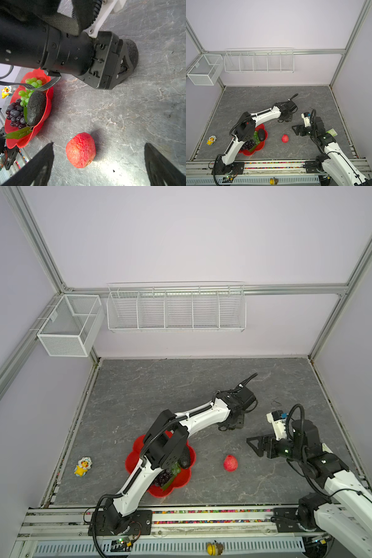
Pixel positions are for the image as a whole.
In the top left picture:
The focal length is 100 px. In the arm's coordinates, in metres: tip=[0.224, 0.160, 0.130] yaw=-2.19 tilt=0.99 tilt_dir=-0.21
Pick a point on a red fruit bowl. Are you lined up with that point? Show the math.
Red fruit bowl: at (47, 111)
Going straight down, the gripper lands at: (132, 142)
Gap right in the image ≈ -0.210 m
Gap up in the image ≈ 0.073 m
Image right, in the arm's axes = (cos(yaw), sin(yaw)) = (cos(-2.19), sin(-2.19)) = (-0.580, -0.814)
Image up, in the arm's axes = (-sin(yaw), cos(yaw)) = (0.814, -0.580)
Move = gap right × image right + gap up × image up = -0.210 × (-0.580, -0.814) + 0.073 × (0.814, -0.580) = (0.181, 0.129) m
New position = tip + move = (0.224, 0.160) + (0.181, 0.129) = (0.405, 0.289) m
Distance to move = √(0.181² + 0.129²) = 0.222 m
Lined up (within 0.02 m)? 0.222 ≥ 0.02, so no
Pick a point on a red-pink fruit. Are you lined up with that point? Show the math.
Red-pink fruit: at (80, 150)
Going straight down, the gripper lands at: (132, 142)
Gap right in the image ≈ -0.078 m
Gap up in the image ≈ -0.010 m
Image right, in the arm's axes = (cos(yaw), sin(yaw)) = (cos(-2.19), sin(-2.19)) = (-0.580, -0.814)
Image up, in the arm's axes = (-sin(yaw), cos(yaw)) = (0.814, -0.580)
Move = gap right × image right + gap up × image up = -0.078 × (-0.580, -0.814) + (-0.010) × (0.814, -0.580) = (0.037, 0.069) m
New position = tip + move = (0.224, 0.160) + (0.037, 0.069) = (0.261, 0.229) m
Distance to move = √(0.037² + 0.069²) = 0.078 m
Lined up (within 0.02 m)? 0.078 ≥ 0.02, so no
